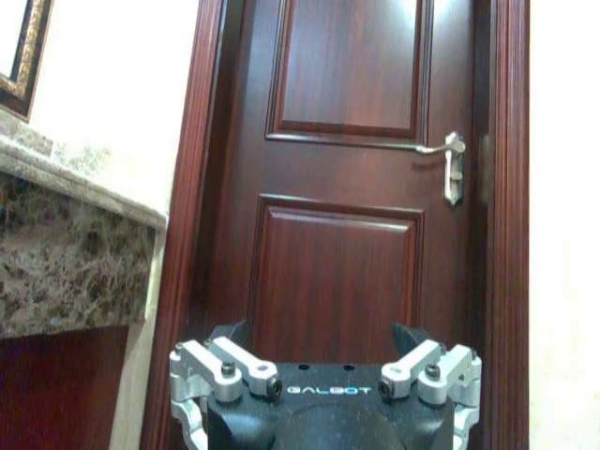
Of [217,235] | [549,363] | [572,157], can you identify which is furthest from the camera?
[217,235]

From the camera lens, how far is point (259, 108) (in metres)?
0.879

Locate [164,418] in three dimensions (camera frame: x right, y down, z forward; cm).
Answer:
(-32.4, 32.6, 67.6)

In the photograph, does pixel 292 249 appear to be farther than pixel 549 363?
Yes

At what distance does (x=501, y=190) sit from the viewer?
651 millimetres

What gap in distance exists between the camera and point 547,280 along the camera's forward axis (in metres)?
0.623

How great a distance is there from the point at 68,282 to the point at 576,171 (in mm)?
1014

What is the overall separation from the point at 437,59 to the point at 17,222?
0.933 m

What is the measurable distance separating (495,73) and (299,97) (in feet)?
1.606

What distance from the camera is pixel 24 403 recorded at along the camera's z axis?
1.642ft

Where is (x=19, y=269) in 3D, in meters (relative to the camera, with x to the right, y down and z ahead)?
(-0.424, 0.047, 0.436)

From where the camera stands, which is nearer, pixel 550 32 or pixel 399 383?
pixel 399 383

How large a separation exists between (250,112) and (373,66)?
0.365 meters

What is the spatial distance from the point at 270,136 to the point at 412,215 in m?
0.421

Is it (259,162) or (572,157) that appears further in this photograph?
(259,162)

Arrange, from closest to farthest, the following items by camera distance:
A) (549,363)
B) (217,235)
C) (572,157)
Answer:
(549,363)
(572,157)
(217,235)

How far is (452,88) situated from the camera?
2.639 ft

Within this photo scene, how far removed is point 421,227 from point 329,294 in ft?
0.878

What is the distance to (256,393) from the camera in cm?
11.7

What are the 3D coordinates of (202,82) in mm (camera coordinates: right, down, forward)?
(-273, -283, 784)

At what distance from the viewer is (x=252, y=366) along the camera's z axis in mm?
124

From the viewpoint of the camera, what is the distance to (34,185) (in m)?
0.449

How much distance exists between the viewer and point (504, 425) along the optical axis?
0.582 m
